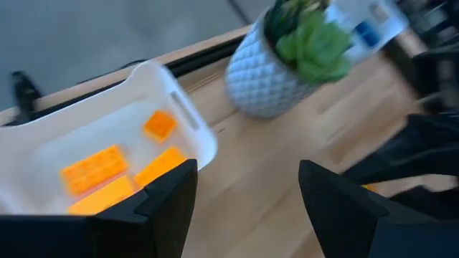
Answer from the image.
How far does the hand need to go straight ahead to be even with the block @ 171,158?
17.1 cm
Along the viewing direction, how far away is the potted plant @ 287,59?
27.6 cm
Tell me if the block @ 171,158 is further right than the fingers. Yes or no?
no
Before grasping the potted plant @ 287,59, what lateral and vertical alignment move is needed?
right by 5.7 cm and up by 4.1 cm
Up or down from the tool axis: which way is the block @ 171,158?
down
